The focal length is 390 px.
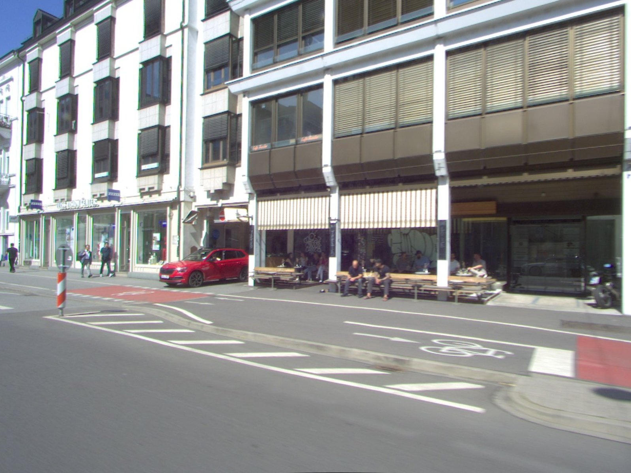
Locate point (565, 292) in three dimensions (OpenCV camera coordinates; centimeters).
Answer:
(900, 193, 1345)

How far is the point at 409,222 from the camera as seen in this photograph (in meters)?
12.5

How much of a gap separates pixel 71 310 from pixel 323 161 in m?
8.62

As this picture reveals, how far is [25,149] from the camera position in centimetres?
2873

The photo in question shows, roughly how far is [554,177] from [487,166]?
5.77 ft

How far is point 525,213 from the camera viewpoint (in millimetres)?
12809

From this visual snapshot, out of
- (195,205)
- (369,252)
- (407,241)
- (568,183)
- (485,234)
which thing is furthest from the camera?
(195,205)

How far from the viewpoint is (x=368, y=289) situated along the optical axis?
1215 centimetres

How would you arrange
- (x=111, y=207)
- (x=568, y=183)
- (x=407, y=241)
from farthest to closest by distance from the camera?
(x=111, y=207), (x=407, y=241), (x=568, y=183)

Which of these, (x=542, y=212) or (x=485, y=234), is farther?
(x=485, y=234)

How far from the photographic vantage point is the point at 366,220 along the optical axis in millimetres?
13424

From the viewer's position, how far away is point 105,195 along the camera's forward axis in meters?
22.3

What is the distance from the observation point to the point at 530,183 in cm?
1262

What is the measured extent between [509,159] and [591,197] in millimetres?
3741

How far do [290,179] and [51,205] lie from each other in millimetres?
19785

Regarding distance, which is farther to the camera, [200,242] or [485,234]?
[200,242]

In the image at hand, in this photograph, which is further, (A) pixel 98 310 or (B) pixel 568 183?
(B) pixel 568 183

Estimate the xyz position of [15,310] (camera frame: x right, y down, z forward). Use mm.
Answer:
(-7083, 1694, 9512)

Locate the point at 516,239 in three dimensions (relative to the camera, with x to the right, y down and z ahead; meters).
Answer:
(7.69, 0.09, 14.43)

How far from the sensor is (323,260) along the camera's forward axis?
17135 millimetres

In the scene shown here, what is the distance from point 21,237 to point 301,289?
24.9 meters

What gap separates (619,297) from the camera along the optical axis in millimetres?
9979

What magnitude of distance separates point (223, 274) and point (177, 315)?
784cm
